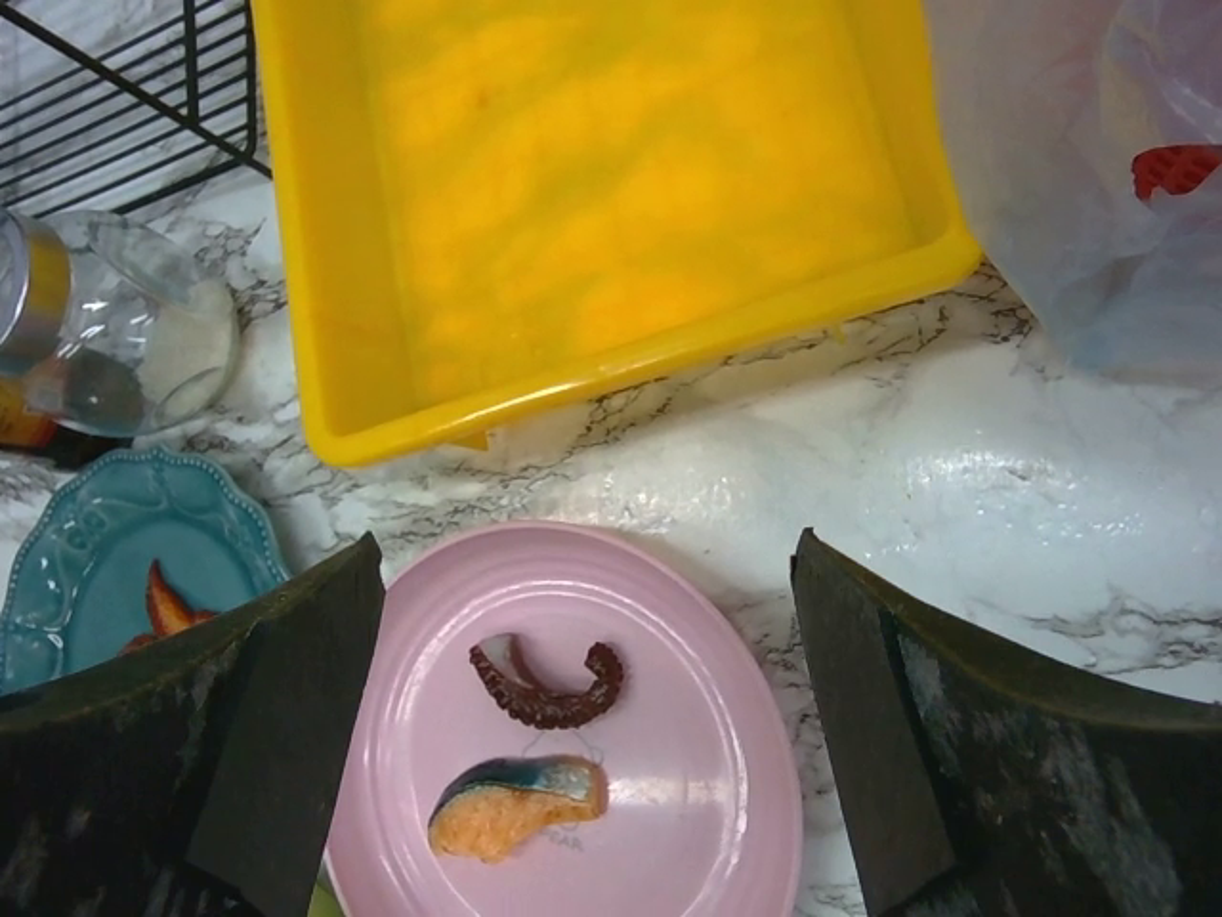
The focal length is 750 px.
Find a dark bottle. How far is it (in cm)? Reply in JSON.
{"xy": [31, 434], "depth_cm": 35.9}
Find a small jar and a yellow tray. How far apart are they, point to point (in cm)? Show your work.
Small jar: pixel (117, 325), depth: about 31.7 cm
Yellow tray: pixel (548, 201), depth: about 33.0 cm
Gap in the image plane: about 19.2 cm
Depth gap = 33.0 - 31.7 = 1.3 cm
Straight-line distance = sqrt(gap in the image plane^2 + depth gap^2) = sqrt(19.2^2 + 1.3^2) = 19.2 cm
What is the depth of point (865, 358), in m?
0.277
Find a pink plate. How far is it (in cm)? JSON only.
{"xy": [697, 835], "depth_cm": 27.8}
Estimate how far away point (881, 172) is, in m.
0.279
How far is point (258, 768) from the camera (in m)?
0.098
